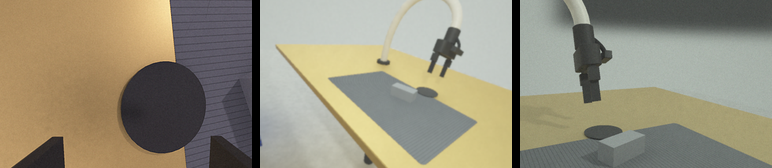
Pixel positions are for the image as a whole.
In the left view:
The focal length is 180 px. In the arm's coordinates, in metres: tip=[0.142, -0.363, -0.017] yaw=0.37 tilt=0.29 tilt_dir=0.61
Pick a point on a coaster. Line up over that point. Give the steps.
Coaster: pixel (163, 107)
Spot straight below the gripper: (117, 127)
Offset right in the picture ≈ 0.049 m
Offset up in the picture ≈ 0.019 m
Picture right, in the arm's axes = (cos(yaw), sin(yaw)) = (cos(0.37), sin(0.37)) = (0.932, 0.362)
Picture up, in the arm's axes = (-sin(yaw), cos(yaw)) = (-0.362, 0.932)
Move = offset right × picture right + offset up × picture up = 0.049 × (0.932, 0.362) + 0.019 × (-0.362, 0.932) = (0.039, 0.035) m
New position = tip + move = (0.142, -0.363) + (0.039, 0.035) = (0.181, -0.328) m
Distance to move = √(0.039² + 0.035²) = 0.052 m
Lined up before moving (within 0.02 m)? 0.052 ≥ 0.02, so no
